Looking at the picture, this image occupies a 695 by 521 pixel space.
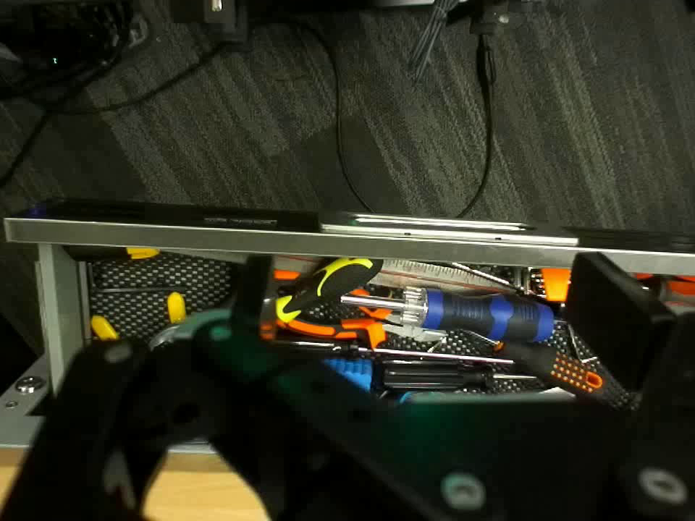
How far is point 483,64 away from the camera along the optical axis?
115.6cm

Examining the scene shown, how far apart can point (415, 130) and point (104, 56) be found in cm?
68.1

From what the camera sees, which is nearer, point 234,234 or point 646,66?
point 234,234

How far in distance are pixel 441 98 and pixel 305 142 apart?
1.044 feet

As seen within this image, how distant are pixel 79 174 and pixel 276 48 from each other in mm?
516

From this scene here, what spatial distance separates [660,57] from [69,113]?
1307 millimetres

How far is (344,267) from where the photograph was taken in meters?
0.433

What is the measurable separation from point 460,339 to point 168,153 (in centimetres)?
90.0

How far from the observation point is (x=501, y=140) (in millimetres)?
1215

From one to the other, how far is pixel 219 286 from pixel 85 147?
0.865 meters

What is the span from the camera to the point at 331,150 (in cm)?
118.6

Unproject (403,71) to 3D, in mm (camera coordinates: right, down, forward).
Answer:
(122, -413, 1153)

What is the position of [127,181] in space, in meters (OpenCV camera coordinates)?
(-0.494, -0.178, 1.179)

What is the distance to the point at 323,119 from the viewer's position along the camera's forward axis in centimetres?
116.8

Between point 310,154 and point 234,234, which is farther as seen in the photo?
point 310,154

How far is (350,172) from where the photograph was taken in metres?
1.201

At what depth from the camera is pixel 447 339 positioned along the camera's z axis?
48.9 cm

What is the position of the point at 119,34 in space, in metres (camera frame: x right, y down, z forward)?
(-0.476, -0.471, 1.088)

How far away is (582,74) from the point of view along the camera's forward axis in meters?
1.187

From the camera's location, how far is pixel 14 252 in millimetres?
1196
